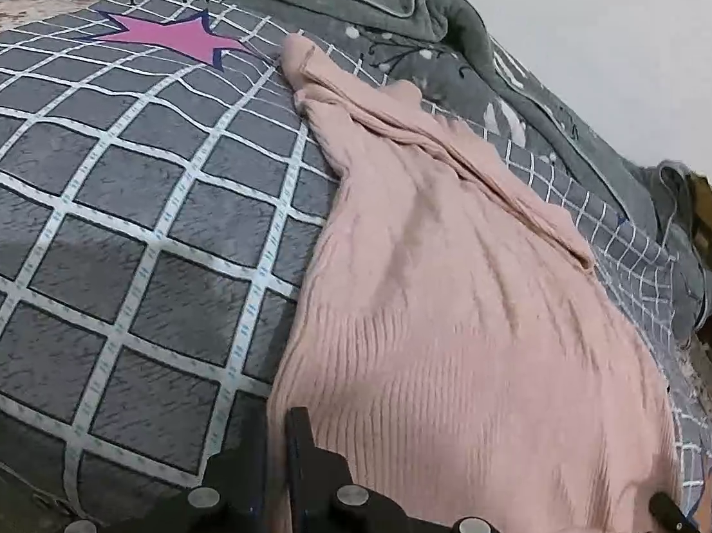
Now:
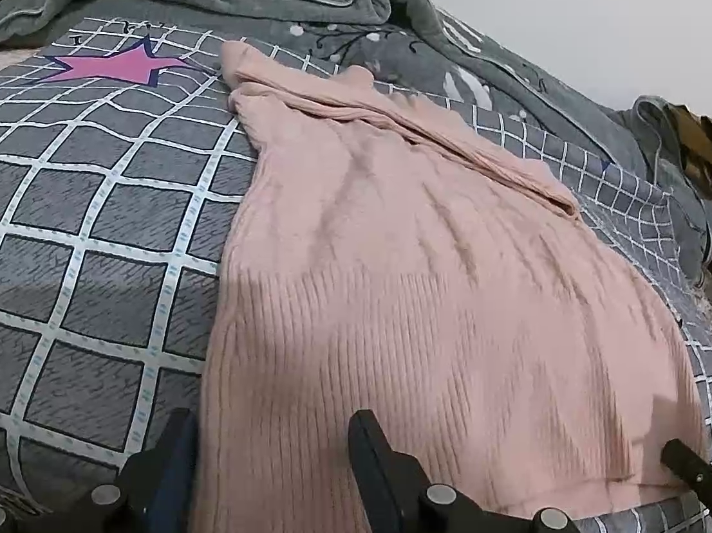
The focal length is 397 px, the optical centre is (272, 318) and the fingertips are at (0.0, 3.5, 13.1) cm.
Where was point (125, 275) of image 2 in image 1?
[204, 285]
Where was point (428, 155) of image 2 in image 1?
[476, 195]
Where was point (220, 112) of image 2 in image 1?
[288, 113]
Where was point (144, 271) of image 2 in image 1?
[225, 285]
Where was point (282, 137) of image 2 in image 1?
[351, 155]
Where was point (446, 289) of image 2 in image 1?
[490, 344]
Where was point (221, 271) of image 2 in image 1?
[300, 297]
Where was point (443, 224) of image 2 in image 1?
[493, 277]
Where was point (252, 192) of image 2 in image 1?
[335, 219]
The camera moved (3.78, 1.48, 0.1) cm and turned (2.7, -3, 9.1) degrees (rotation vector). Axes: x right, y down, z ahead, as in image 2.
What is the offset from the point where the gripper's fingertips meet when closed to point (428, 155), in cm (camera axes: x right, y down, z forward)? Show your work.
Match in image 1: (476, 195)
Lens distortion: too large to triangulate
Depth by eye ≈ 25.2 cm
Right of the camera ≈ 11.2 cm
Down from the camera ≈ -11.7 cm
From the fingertips = (right, down, depth) - fingertips = (11.2, -11.7, 25.2) - (0.0, 3.5, 13.1) = (11.2, -15.2, 12.1) cm
Would the fingertips close on that exact spot? no
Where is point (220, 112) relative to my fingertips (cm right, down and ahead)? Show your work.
Match in image 1: (288, 113)
Lens distortion: too large to triangulate
Depth by eye ≈ 24.0 cm
Right of the camera ≈ -3.5 cm
Down from the camera ≈ -13.9 cm
From the fingertips = (right, down, depth) - fingertips = (-3.5, -13.9, 24.0) - (0.0, 3.5, 13.1) = (-3.5, -17.4, 10.9) cm
Would the fingertips close on that exact spot? no
